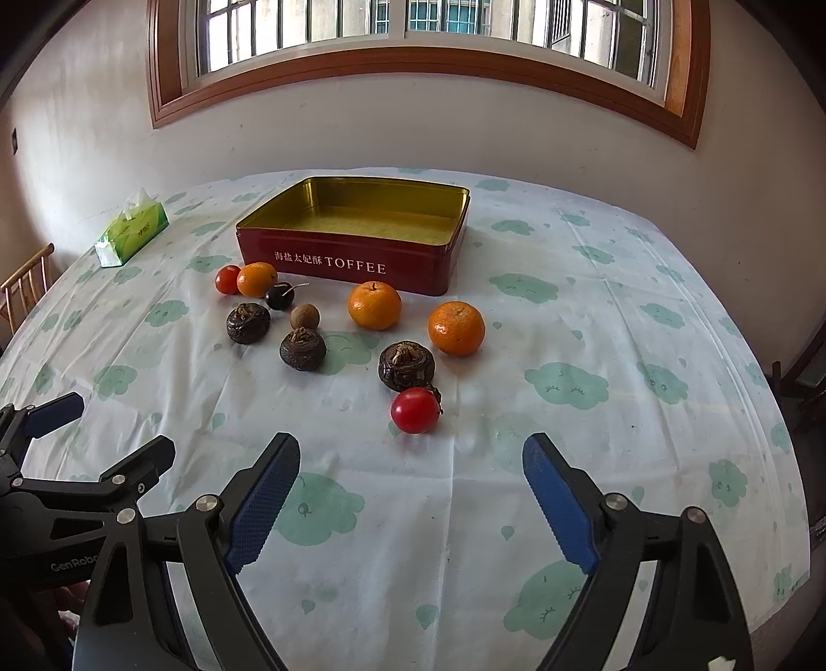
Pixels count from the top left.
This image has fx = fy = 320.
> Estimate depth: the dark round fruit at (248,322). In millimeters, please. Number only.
228
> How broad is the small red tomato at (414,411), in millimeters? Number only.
29
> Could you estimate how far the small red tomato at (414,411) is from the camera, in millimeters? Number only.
181
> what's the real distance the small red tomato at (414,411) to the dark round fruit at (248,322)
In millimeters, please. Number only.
151
